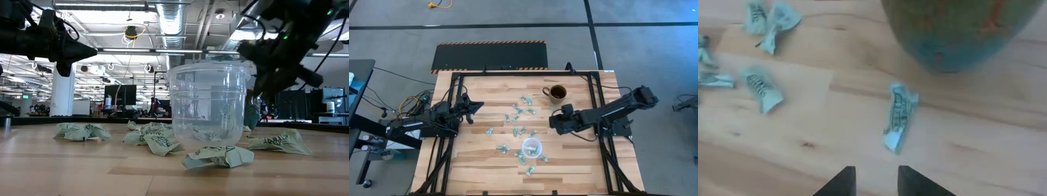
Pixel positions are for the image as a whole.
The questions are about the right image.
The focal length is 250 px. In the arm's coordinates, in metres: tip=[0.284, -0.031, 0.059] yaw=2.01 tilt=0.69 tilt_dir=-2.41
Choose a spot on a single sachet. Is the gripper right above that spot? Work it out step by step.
Single sachet: at (898, 116)
Where the gripper would land: (892, 188)
Error right in the picture ≈ 0.008 m
Error up in the picture ≈ 0.055 m
Picture right, in the arm's axes = (cos(yaw), sin(yaw)) = (cos(2.01), sin(2.01)) = (-0.425, 0.905)
Picture up, in the arm's axes = (-sin(yaw), cos(yaw)) = (-0.905, -0.425)
Move = error right × picture right + error up × picture up = 0.008 × (-0.425, 0.905) + 0.055 × (-0.905, -0.425) = (-0.053, -0.016) m
Target = tip + move = (0.284, -0.031) + (-0.053, -0.016) = (0.231, -0.047) m
Length of the move = √((-0.053)² + (-0.016)²) = 0.055 m
Lined up (within 0.02 m)? 0.055 ≥ 0.02, so no
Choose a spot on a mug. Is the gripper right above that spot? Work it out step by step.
Mug: at (960, 24)
Where the gripper would land: (892, 188)
Error right in the picture ≈ 0.046 m
Error up in the picture ≈ 0.078 m
Picture right, in the arm's axes = (cos(yaw), sin(yaw)) = (cos(2.01), sin(2.01)) = (-0.425, 0.905)
Picture up, in the arm's axes = (-sin(yaw), cos(yaw)) = (-0.905, -0.425)
Move = error right × picture right + error up × picture up = 0.046 × (-0.425, 0.905) + 0.078 × (-0.905, -0.425) = (-0.090, 0.008) m
Target = tip + move = (0.284, -0.031) + (-0.090, 0.008) = (0.194, -0.023) m
Length of the move = √((-0.090)² + 0.008²) = 0.090 m
Lined up (within 0.02 m)? 0.090 ≥ 0.02, so no
